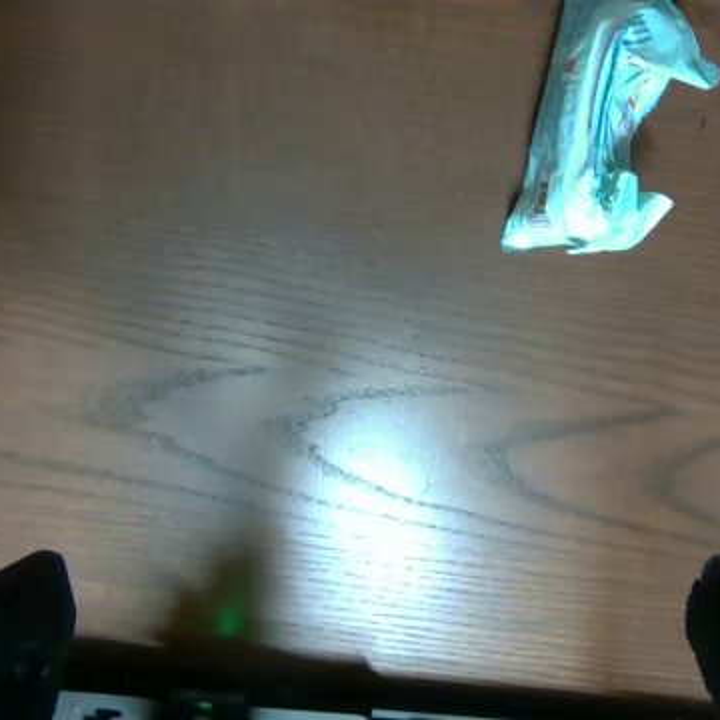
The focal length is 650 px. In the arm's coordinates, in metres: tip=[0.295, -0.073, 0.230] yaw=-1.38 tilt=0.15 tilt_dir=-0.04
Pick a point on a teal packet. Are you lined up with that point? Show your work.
Teal packet: pixel (627, 49)
Going straight down, the gripper lands at: (360, 281)
Offset right in the picture ≈ 0.101 m
Offset up in the picture ≈ 0.102 m
Picture right, in the arm's axes = (cos(yaw), sin(yaw)) = (cos(-1.38), sin(-1.38)) = (0.190, -0.982)
Picture up, in the arm's axes = (-sin(yaw), cos(yaw)) = (0.982, 0.190)
Move = offset right · picture right + offset up · picture up = 0.101 · (0.190, -0.982) + 0.102 · (0.982, 0.190) = (0.119, -0.080) m
New position = tip + move = (0.295, -0.073) + (0.119, -0.080) = (0.414, -0.153) m
Length of the move = √(0.119² + (-0.080)²) = 0.143 m
Lined up (within 0.02 m)? 0.143 ≥ 0.02, so no
